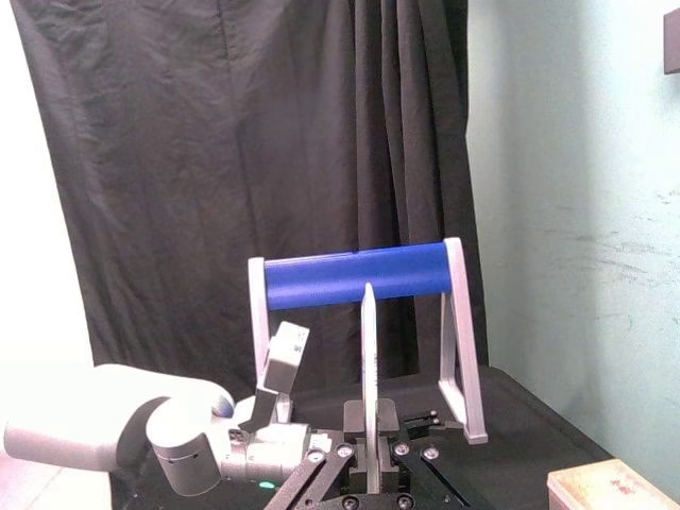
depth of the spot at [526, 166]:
1.08 metres
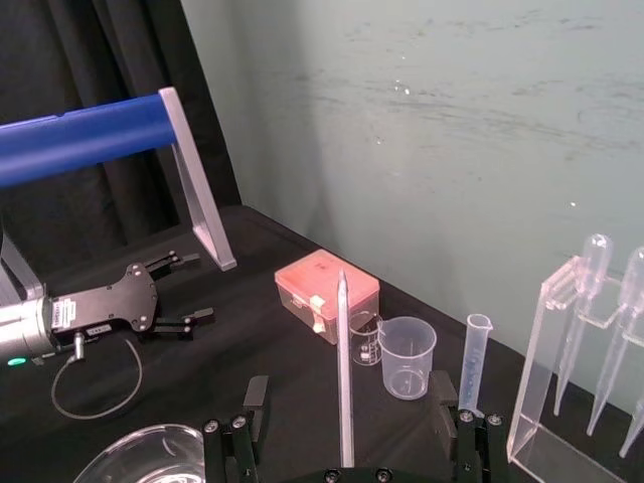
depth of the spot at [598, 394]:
0.27 metres
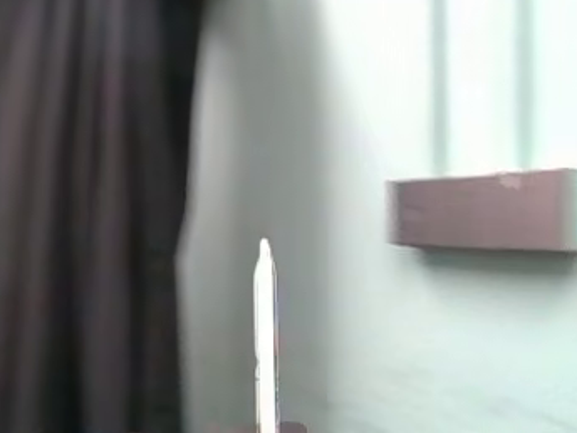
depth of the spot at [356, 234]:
1.04 metres
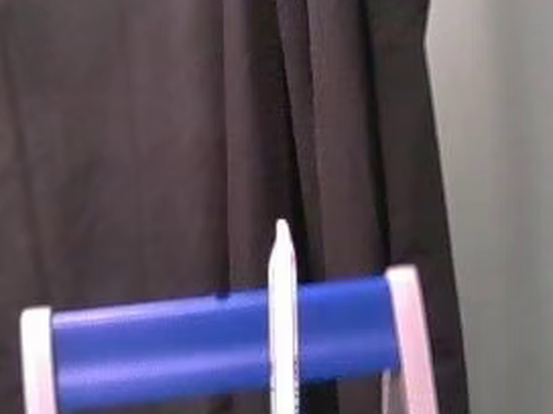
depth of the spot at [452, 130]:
1.42 metres
